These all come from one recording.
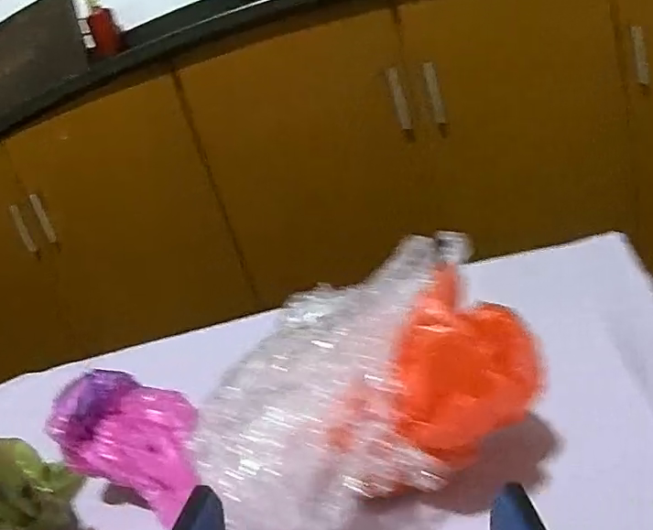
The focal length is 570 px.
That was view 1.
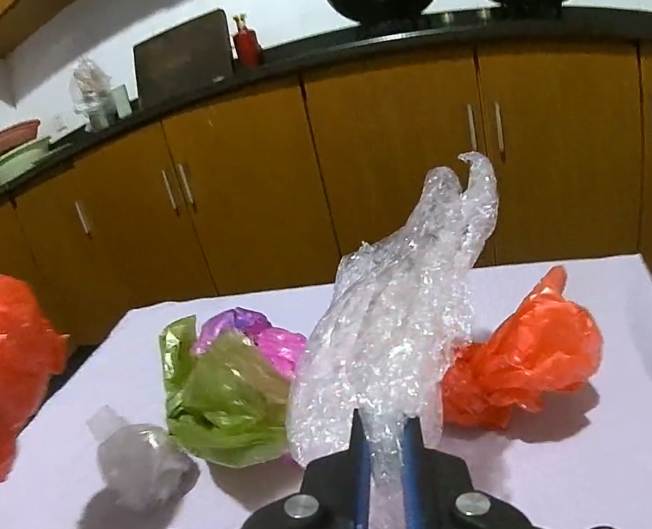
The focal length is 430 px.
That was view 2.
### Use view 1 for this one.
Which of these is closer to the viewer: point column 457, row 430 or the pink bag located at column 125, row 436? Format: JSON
{"result": "point column 457, row 430"}

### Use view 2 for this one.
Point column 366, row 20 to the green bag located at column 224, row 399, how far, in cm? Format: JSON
{"result_cm": 112.3}

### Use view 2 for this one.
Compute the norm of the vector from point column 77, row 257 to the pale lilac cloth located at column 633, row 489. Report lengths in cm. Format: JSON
{"result_cm": 152.6}

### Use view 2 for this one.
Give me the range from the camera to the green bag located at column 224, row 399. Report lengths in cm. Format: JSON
{"result_cm": 20.9}

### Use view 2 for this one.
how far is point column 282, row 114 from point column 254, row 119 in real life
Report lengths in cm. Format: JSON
{"result_cm": 7.1}

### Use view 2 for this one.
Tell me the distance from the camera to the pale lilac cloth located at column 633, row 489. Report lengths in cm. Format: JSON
{"result_cm": 15.2}

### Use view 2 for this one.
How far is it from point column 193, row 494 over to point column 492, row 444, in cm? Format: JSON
{"result_cm": 18.6}

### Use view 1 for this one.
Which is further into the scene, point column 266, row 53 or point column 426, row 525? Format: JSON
{"result": "point column 266, row 53"}

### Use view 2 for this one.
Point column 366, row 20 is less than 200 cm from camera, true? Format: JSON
{"result": true}

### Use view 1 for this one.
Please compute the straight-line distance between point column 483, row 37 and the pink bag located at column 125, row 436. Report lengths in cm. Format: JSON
{"result_cm": 84.5}

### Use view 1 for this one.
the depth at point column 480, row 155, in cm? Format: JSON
{"result_cm": 94.7}

